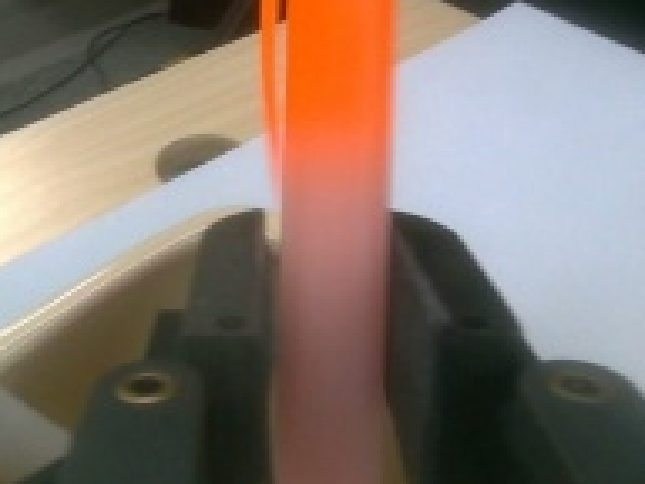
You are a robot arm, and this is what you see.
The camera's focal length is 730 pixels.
Operator: Is the spot at pixel (x=569, y=267) out past 20cm from the camera?
Robot: yes
Operator: depth from camera for the spot at pixel (x=639, y=300)
Robot: 29.3cm from the camera.
Operator: How far does the spot at pixel (x=636, y=320) sit from the spot at pixel (x=488, y=435)?
Robot: Looks like 22.9cm.
